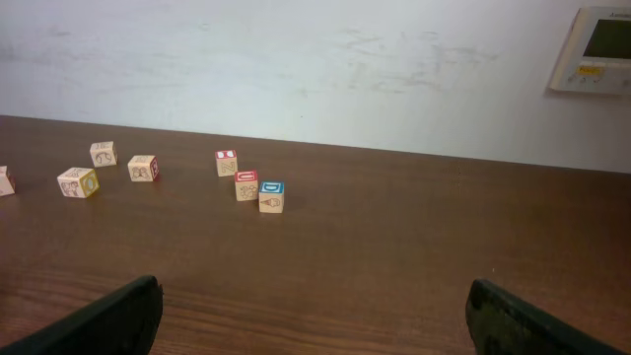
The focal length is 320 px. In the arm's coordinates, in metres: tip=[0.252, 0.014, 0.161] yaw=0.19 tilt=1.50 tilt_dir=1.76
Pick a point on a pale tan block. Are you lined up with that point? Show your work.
Pale tan block: at (77, 180)
Where the gripper would land if lowered vertically: below the picture
Gap right in the picture ≈ -0.305 m
Gap up in the picture ≈ 0.294 m
Picture right, in the arm's axes = (cos(yaw), sin(yaw)) = (cos(0.19), sin(0.19)) = (0.982, 0.189)
Picture up, in the arm's axes = (-sin(yaw), cos(yaw)) = (-0.189, 0.982)
Move = gap right · picture right + gap up · picture up = -0.305 · (0.982, 0.189) + 0.294 · (-0.189, 0.982) = (-0.355, 0.231) m
New position = tip + move = (0.252, 0.014) + (-0.355, 0.231) = (-0.103, 0.245) m
Length of the move = √((-0.355)² + 0.231²) = 0.424 m
Lined up (within 0.02 m)? 0.424 ≥ 0.02, so no
